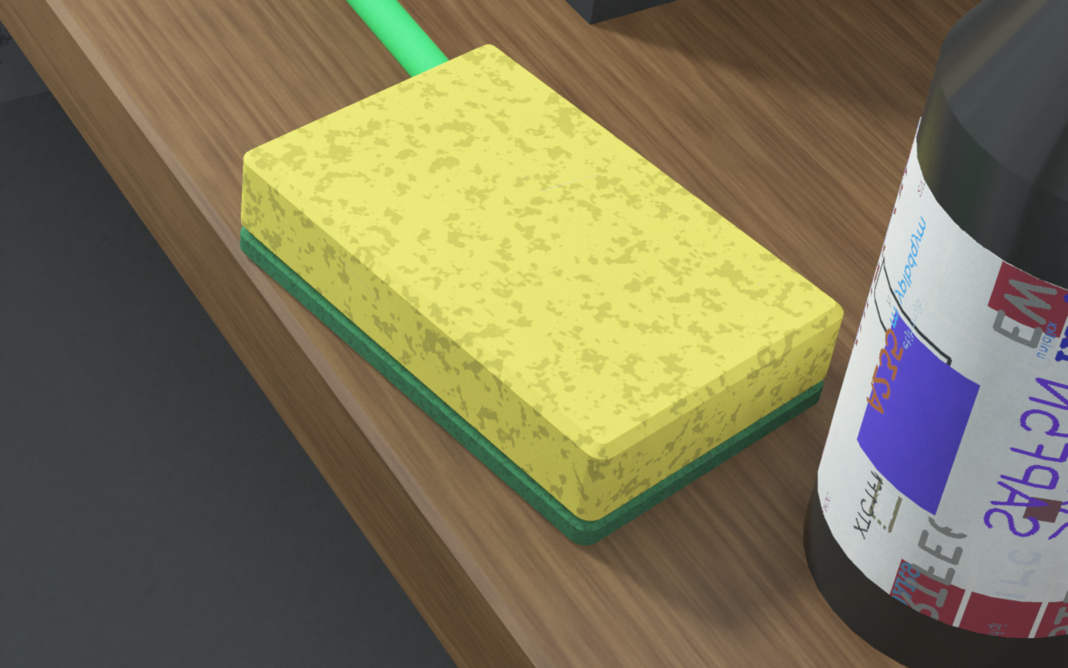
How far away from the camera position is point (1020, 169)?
1.185ft

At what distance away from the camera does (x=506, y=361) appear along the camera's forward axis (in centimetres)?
44.2

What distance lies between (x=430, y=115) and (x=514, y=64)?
2.7cm

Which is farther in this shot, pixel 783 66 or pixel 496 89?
pixel 783 66

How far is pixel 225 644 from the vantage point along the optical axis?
1448 millimetres

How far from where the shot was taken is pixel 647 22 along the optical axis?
57.5 centimetres

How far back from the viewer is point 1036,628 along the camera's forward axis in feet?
1.380

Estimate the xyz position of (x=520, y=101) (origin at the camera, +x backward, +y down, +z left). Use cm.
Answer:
(-50.1, -5.0, 0.3)

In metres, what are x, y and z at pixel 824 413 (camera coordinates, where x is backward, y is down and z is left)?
(-0.481, 0.016, -0.060)

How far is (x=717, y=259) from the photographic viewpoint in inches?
18.54

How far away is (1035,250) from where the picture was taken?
366 mm

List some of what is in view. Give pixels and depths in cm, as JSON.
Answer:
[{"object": "sponge", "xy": [537, 288], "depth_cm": 45.8}]

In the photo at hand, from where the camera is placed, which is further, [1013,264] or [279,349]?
[279,349]

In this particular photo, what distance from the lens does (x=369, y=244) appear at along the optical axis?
0.462m

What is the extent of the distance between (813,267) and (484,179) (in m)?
0.081

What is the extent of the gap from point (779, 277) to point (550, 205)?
0.049m

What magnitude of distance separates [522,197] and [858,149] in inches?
4.17

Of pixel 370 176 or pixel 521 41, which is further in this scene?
pixel 521 41
